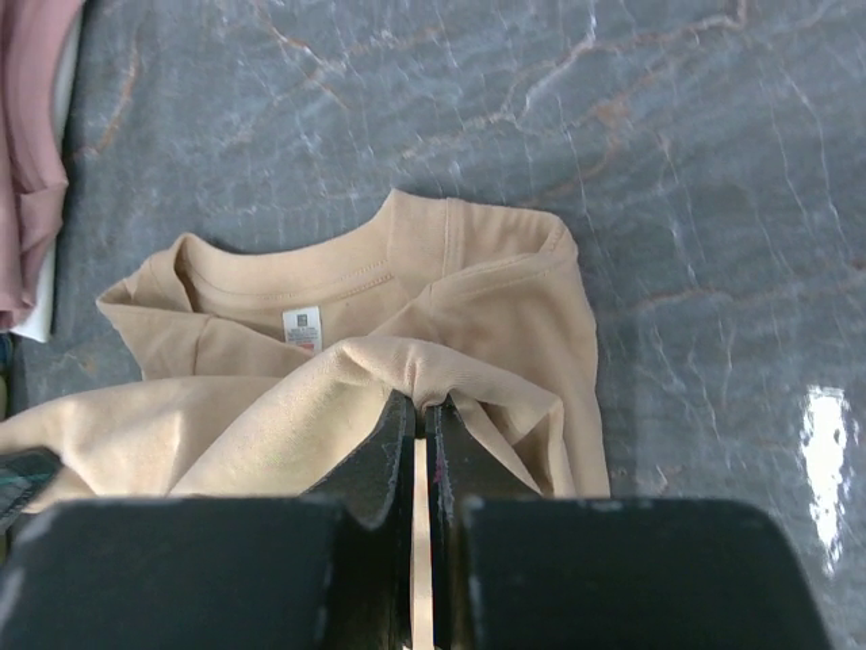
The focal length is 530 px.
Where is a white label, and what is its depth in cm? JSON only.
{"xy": [302, 324], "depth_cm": 26.9}
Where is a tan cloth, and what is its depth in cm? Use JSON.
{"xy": [452, 297], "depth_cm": 19.0}
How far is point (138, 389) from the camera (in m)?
0.229
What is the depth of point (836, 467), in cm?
17.0
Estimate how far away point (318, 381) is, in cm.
16.2
